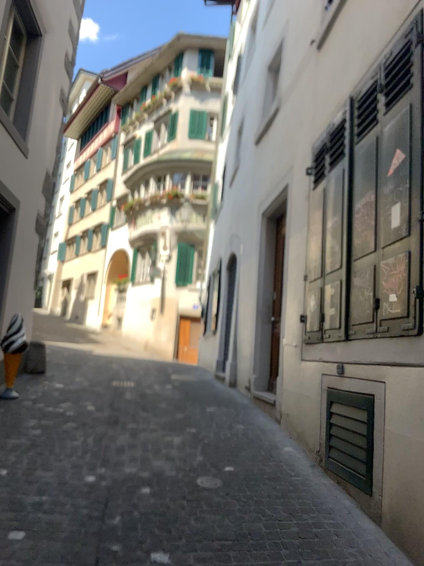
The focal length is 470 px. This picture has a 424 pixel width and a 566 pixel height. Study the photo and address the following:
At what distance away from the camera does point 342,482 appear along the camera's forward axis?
3.41 metres

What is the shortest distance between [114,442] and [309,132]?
11.8ft

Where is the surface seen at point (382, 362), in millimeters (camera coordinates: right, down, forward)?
(1081, 518, 3023)

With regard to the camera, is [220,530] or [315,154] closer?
[220,530]

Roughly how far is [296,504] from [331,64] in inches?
151

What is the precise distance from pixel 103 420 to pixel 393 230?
3.36 m

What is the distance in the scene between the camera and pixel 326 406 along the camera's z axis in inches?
154

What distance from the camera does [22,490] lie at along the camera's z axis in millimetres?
3021

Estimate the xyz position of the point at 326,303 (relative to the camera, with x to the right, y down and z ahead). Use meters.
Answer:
(0.98, 0.18, 4.06)

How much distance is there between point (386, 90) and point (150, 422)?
12.1 feet

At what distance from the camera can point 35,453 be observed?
3680mm

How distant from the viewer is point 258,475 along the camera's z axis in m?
3.58

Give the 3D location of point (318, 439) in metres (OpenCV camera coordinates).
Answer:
(0.89, 1.34, 3.99)

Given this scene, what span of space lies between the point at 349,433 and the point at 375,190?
174 centimetres

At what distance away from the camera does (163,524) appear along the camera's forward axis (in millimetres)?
2760

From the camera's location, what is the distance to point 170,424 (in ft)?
15.9

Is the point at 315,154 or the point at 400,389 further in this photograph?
the point at 315,154

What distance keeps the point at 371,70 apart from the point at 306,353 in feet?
8.09

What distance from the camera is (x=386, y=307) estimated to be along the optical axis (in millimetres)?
3002

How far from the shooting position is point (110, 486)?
10.6 ft
